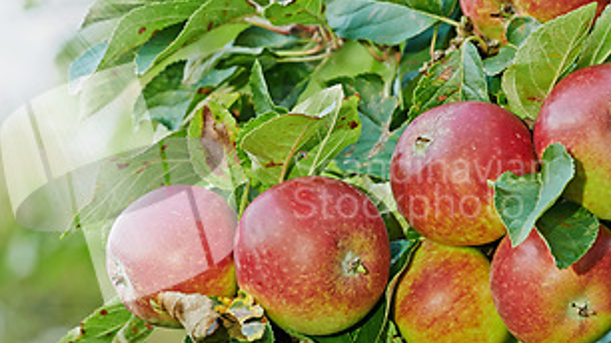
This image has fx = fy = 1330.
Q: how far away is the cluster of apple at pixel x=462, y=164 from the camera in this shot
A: 55.4cm.
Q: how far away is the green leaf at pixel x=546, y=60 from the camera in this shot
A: 56.6cm.
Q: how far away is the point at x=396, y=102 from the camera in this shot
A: 65.0cm.
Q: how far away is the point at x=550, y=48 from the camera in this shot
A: 56.1cm.
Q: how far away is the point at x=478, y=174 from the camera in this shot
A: 55.4cm.
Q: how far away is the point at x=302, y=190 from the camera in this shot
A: 57.6cm.
